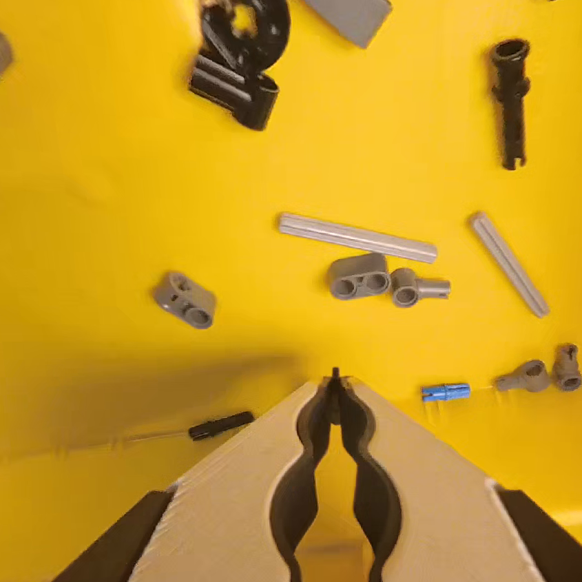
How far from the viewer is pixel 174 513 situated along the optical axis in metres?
0.086

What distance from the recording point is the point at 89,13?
11.9cm

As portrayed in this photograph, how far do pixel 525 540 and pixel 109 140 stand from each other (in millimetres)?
114

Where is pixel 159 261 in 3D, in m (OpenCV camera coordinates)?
(-0.033, -0.004, 0.151)

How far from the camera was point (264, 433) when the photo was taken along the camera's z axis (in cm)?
10.7

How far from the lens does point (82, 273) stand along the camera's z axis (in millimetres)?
155

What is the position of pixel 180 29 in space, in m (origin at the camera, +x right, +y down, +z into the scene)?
(-0.019, -0.044, 0.119)

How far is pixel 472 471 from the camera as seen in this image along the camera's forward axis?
0.303 ft

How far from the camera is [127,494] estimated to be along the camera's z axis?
0.185m

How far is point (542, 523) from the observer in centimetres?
7.8

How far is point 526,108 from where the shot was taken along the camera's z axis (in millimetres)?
124

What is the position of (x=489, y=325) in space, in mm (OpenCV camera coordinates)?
(58, 12, 161)

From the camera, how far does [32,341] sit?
0.171m
